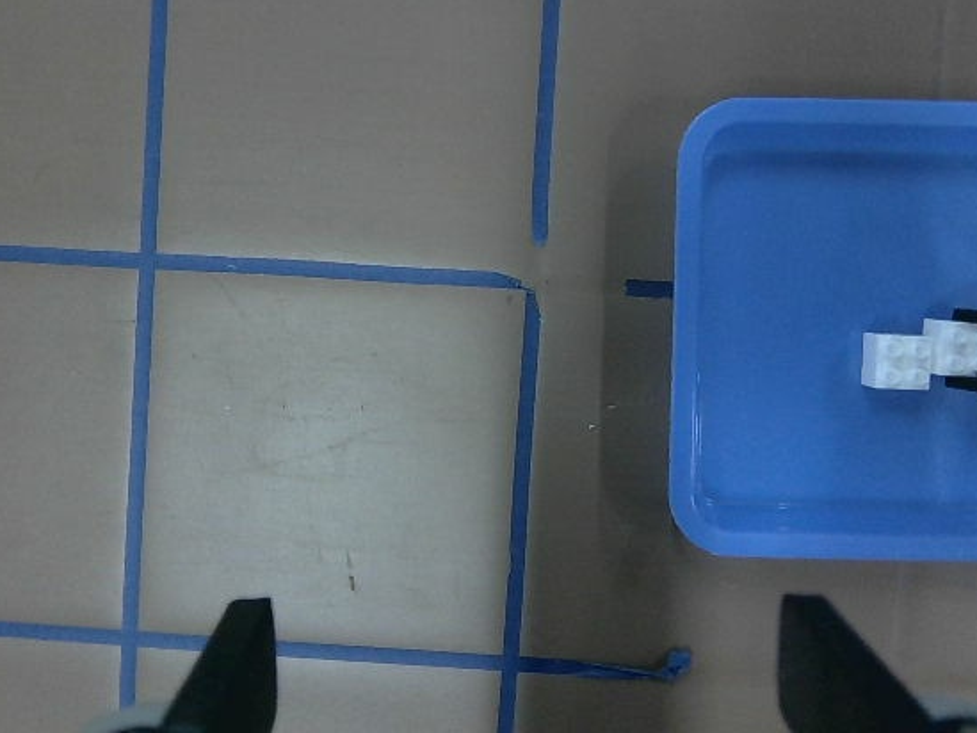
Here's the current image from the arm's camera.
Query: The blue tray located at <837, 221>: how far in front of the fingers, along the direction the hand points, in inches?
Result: Around 14.0 inches.
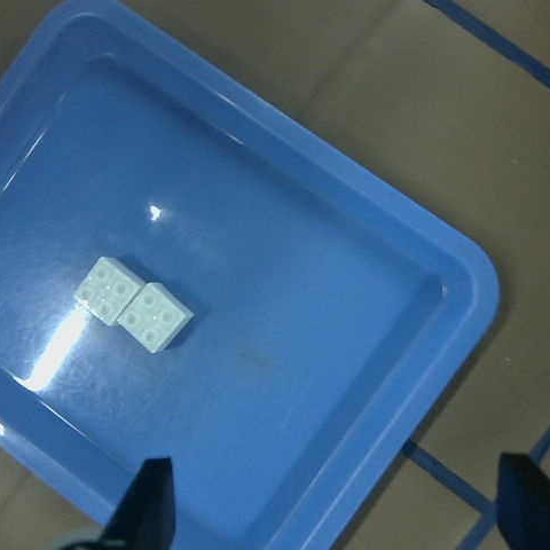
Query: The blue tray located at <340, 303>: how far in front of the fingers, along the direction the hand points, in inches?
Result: Around 7.3 inches.
